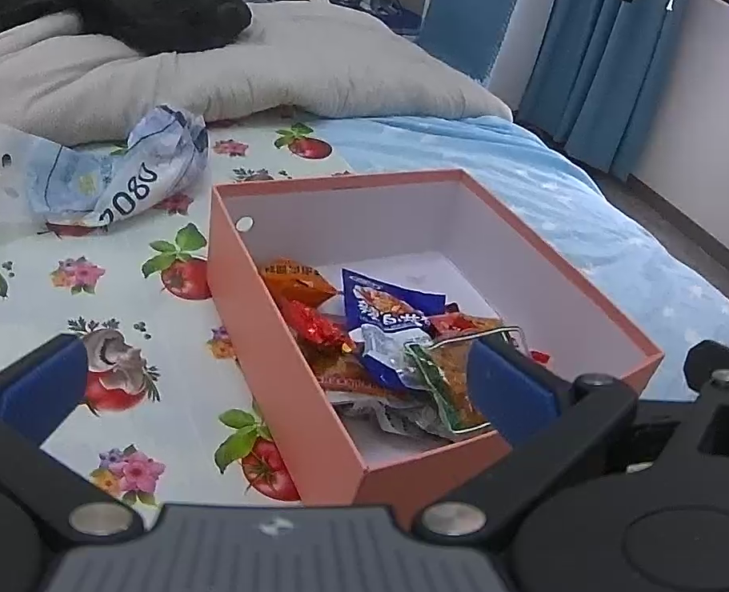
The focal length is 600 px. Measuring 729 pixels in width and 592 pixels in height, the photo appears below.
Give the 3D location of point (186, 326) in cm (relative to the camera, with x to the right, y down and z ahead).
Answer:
(-17.0, 3.2, 56.3)

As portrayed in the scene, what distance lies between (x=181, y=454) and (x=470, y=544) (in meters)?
0.429

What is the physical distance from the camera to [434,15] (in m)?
1.947

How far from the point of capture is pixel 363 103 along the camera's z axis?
0.987 meters

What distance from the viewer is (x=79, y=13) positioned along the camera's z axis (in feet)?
2.869

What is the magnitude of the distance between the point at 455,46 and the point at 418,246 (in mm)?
1441

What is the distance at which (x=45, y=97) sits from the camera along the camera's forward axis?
0.694 m

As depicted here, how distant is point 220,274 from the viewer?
56.1 cm

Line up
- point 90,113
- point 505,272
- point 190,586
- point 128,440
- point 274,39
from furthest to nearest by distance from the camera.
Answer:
point 274,39 > point 90,113 > point 505,272 > point 128,440 > point 190,586

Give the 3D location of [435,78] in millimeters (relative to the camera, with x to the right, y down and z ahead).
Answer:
(142, -404, 1074)

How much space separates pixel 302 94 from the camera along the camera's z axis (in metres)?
0.923

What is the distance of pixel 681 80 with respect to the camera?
2.065m

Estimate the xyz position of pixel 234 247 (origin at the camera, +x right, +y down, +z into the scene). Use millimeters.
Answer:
(-110, -41, 502)

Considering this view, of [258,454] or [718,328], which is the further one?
[718,328]

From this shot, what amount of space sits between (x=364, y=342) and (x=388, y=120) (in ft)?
2.059

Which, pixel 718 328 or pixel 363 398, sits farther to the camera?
pixel 718 328

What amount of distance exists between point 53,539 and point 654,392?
684mm

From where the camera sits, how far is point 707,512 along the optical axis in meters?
0.061

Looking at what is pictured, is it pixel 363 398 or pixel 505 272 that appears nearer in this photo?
pixel 363 398

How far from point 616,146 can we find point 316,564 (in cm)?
258.2

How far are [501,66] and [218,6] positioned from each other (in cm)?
172.3

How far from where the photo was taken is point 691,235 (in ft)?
7.278

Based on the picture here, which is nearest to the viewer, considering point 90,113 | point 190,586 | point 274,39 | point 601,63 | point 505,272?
point 190,586
